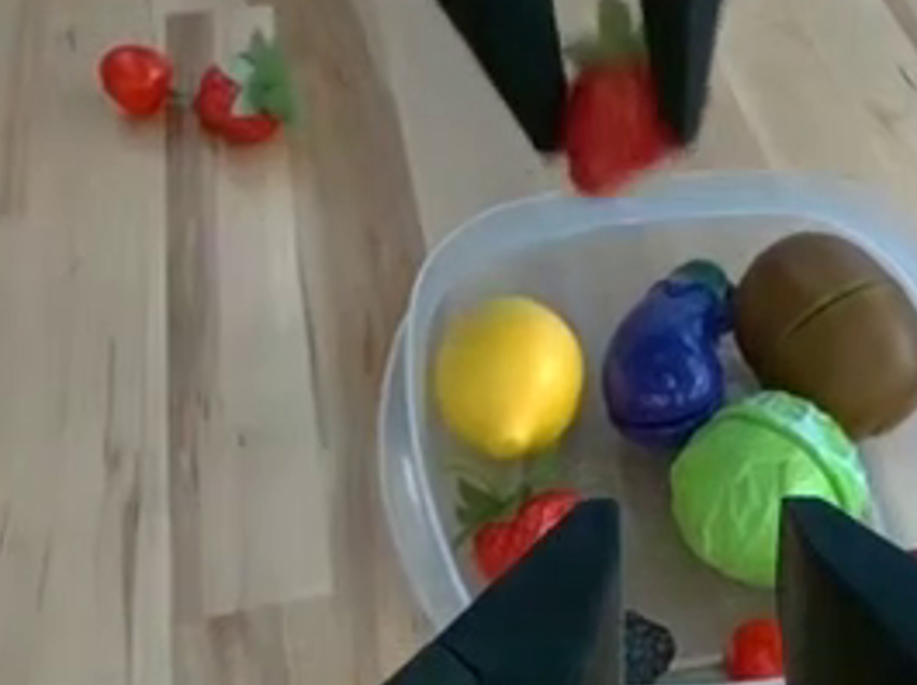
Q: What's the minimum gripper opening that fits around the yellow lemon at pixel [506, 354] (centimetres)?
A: 4.2cm
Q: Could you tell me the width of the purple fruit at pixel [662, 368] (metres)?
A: 0.032m
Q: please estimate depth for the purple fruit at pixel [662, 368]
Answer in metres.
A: 0.318m
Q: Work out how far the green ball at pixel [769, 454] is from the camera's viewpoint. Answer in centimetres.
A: 29.6cm
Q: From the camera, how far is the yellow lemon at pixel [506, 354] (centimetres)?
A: 31.3cm
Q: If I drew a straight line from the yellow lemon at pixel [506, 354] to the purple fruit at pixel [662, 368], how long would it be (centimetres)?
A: 4.4cm
